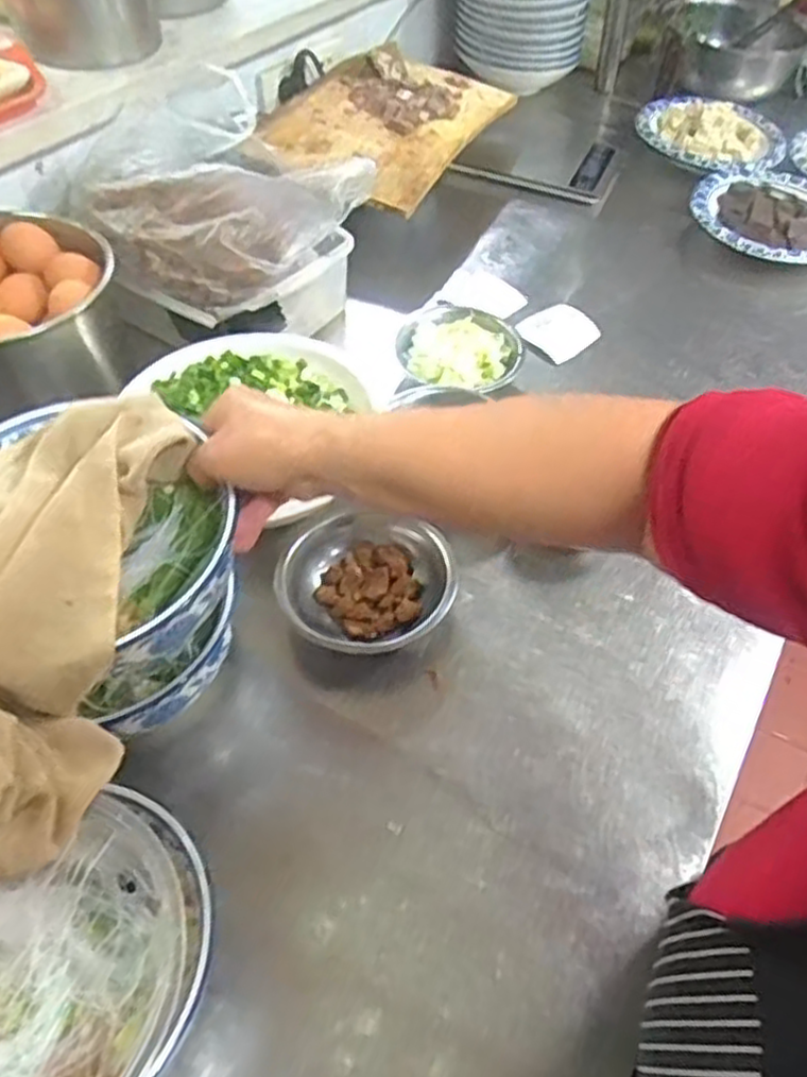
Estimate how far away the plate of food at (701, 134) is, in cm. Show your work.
Endpoints: (634, 125), (786, 147)
True span ≈ 22.6 cm
Span in the image = √((786 − 634)² + (147 − 125)²) = 154 px
Focal length ≈ 780 px
Distance from the camera = focal length × true span / span in the image = 780 × 22.6 / 154 = 114.5 cm
